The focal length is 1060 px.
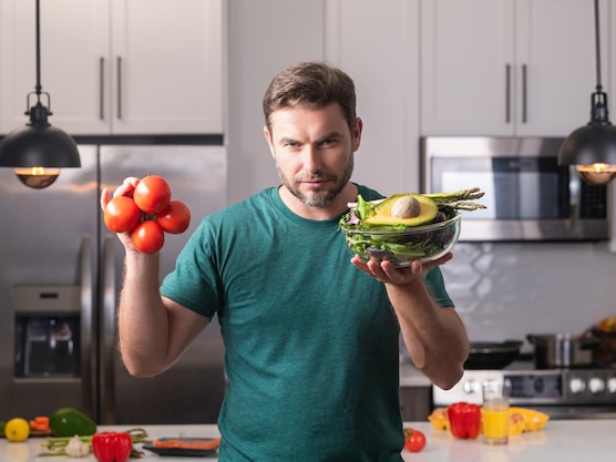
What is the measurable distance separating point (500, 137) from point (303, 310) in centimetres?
279

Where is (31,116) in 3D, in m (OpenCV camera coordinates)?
(-0.83, -0.34, 3.18)

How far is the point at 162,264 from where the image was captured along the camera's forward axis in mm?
4232

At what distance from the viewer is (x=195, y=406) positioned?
14.3ft

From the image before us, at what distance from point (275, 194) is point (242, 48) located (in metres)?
2.87

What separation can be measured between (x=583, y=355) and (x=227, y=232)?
286 centimetres

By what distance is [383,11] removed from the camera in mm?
4663

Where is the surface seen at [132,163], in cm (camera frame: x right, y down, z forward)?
(-71, -28, 431)

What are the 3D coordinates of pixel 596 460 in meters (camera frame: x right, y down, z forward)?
(0.77, 0.61, 2.81)

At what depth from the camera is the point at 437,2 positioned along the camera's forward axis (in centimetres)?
467

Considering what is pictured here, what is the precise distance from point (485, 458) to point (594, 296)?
7.87 feet

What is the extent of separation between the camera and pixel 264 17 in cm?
494

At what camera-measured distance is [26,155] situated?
305 centimetres

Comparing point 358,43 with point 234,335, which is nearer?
point 234,335

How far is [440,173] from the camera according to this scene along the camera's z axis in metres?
4.64

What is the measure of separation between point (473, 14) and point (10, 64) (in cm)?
200

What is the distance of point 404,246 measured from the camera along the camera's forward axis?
5.67ft

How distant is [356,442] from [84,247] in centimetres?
248

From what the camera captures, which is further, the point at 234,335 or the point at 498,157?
the point at 498,157

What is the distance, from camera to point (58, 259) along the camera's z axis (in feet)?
14.1

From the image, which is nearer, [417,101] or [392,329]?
[392,329]
